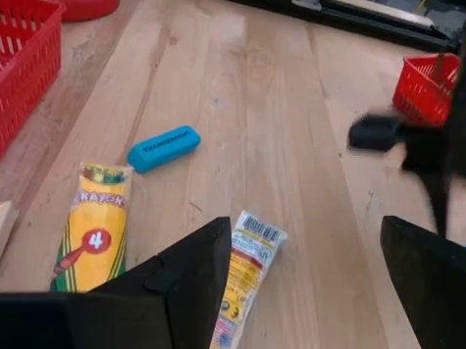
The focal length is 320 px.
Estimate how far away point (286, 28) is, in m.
0.475
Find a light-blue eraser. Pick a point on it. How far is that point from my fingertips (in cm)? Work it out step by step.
Where the fingertips would meet: pixel (306, 229), depth ~ 10.9 cm
Light-blue eraser: pixel (166, 147), depth ~ 24.9 cm
Ahead = object depth - fingertip depth = 24.9 - 10.9 = 14.0 cm
Right of the fingertips ~ -9.6 cm
Down from the fingertips ~ -4.0 cm
Straight-line distance = sqrt(ahead**2 + right**2 + down**2) = sqrt(14.0**2 + (-9.6)**2 + (-4.0)**2) = 17.4 cm
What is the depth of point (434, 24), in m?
0.623
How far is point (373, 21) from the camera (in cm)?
55.2
